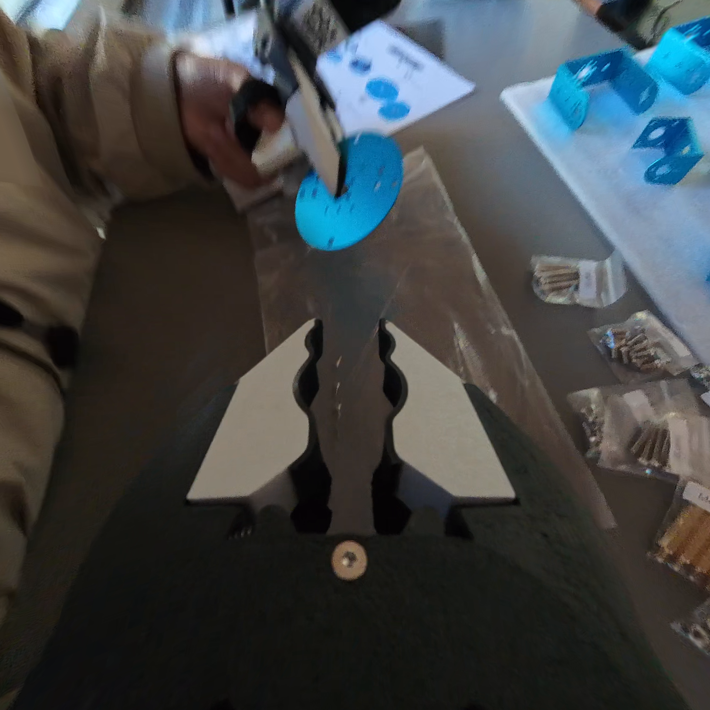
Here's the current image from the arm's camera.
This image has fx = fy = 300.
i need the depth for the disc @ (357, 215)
183 mm
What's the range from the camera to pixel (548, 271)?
216 mm
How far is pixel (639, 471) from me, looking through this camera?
162 mm
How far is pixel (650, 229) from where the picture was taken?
219 mm
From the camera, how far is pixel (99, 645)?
42 mm
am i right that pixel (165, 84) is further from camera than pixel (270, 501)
yes
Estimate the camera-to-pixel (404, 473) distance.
69 mm
